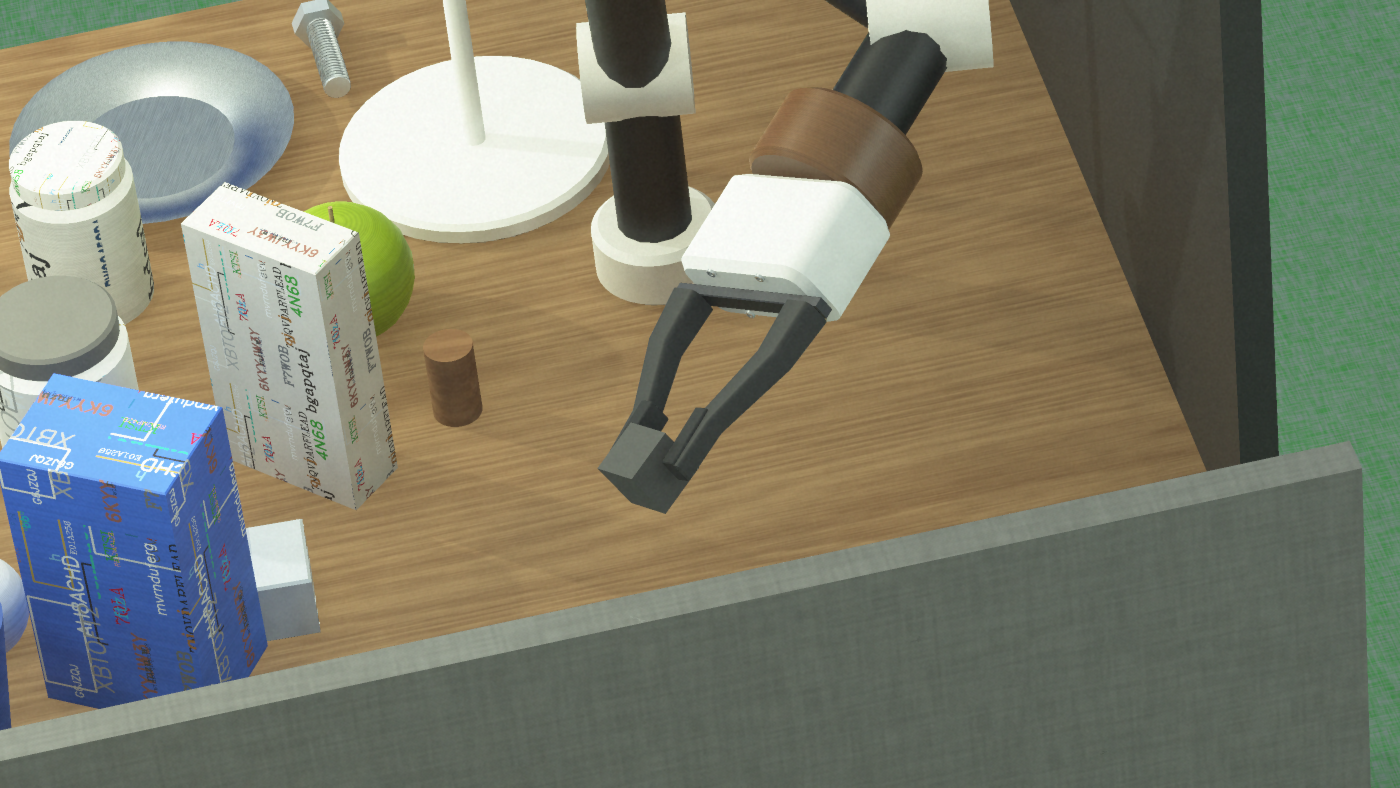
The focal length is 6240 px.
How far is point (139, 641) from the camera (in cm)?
310.7
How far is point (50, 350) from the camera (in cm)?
319.3
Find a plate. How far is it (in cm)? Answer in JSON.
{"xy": [174, 118], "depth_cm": 350.2}
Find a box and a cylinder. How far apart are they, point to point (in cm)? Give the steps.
Box: pixel (130, 544), depth ~ 306.0 cm
Cylinder: pixel (452, 377), depth ~ 326.9 cm
Difference in the image plane ~ 17.1 cm
Depth difference = 326.9 - 306.0 = 20.9 cm
Distance = sqrt(difference in the image plane**2 + depth difference**2) = sqrt(17.1**2 + 20.9**2) = 27.0 cm
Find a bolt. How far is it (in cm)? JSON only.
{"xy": [323, 43], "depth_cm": 351.6}
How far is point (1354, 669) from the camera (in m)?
3.01
